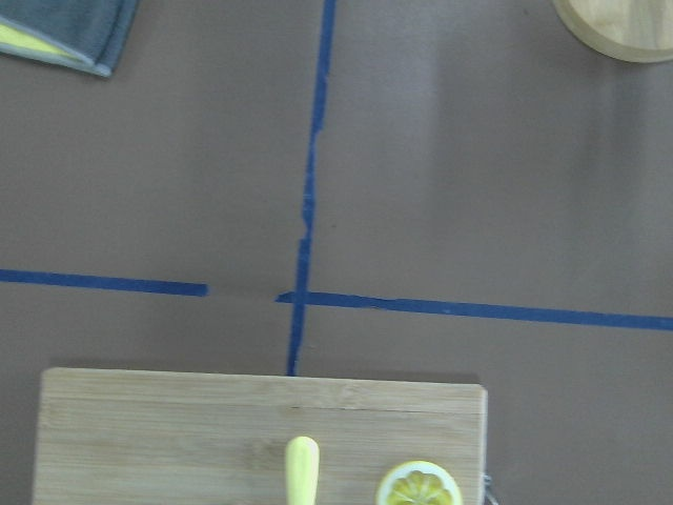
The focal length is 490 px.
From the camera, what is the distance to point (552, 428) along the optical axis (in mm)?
367

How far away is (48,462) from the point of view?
0.361 metres

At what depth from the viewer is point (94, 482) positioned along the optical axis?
35.9 centimetres

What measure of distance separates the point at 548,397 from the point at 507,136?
202mm

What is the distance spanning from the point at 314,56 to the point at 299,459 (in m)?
0.306

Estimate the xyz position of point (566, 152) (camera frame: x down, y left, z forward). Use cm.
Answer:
(-7.7, -17.7, 37.7)

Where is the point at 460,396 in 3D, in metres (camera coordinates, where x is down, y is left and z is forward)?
(0.106, -0.090, 0.357)

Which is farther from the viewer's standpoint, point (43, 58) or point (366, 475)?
point (43, 58)

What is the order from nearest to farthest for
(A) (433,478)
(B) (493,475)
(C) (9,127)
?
(A) (433,478) < (B) (493,475) < (C) (9,127)

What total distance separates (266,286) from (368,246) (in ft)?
0.280

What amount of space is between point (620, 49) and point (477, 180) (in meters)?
0.149

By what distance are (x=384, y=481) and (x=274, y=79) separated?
12.36 inches

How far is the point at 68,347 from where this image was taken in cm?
38.3

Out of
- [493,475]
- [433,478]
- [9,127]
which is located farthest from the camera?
[9,127]

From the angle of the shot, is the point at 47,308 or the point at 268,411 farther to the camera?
the point at 47,308

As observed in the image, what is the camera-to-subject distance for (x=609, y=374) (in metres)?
0.368

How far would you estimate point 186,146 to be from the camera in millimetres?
387

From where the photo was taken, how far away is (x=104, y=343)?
0.382 metres

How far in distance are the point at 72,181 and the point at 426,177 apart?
0.925 feet

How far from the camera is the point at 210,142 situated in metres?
0.386

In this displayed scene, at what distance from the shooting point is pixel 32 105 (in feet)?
1.289

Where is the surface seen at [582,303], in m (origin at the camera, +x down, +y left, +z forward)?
(0.040, -0.186, 0.371)

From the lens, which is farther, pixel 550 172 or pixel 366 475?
pixel 550 172
